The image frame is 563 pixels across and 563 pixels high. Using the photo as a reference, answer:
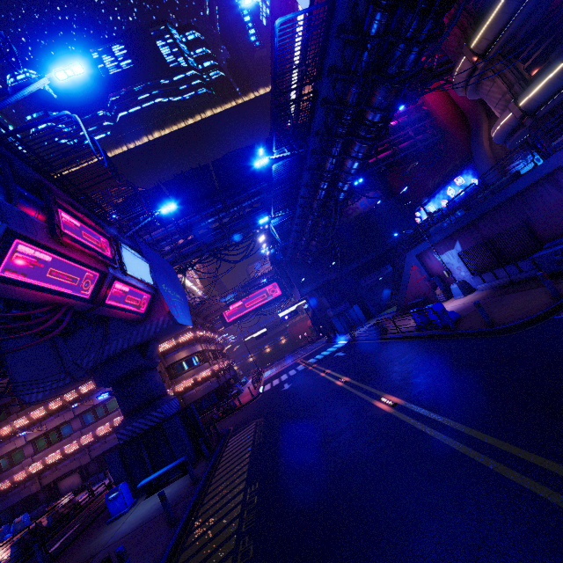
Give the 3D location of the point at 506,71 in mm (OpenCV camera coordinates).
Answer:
(13436, -12542, 16828)

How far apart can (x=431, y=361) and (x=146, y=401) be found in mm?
15438

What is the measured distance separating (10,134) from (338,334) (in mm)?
32492

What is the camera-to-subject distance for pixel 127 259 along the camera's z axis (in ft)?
44.1

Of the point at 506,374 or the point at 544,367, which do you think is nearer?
the point at 544,367

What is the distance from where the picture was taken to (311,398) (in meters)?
15.9

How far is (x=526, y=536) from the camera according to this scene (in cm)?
367

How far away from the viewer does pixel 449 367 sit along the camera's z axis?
1004 centimetres

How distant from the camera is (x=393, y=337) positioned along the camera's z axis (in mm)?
19094

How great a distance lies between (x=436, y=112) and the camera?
30547 mm

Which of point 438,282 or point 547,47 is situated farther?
point 438,282

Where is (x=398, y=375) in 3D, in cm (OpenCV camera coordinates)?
(502, 400, 1202)

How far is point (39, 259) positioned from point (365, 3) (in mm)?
13675

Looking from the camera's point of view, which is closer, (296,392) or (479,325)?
(479,325)

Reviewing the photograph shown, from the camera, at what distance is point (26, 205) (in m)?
8.87

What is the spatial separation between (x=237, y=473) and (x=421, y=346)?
407 inches

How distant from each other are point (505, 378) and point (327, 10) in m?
12.8

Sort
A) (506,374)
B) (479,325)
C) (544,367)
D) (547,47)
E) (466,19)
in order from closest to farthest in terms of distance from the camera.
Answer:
(544,367), (506,374), (479,325), (547,47), (466,19)

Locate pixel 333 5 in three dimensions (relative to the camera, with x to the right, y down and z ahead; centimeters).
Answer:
(178, -937, 956)

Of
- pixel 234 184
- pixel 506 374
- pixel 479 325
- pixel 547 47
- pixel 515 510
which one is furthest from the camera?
pixel 234 184

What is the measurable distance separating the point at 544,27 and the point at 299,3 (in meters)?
37.0

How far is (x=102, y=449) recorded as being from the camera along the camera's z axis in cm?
2872

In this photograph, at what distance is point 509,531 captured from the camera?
3.83 m
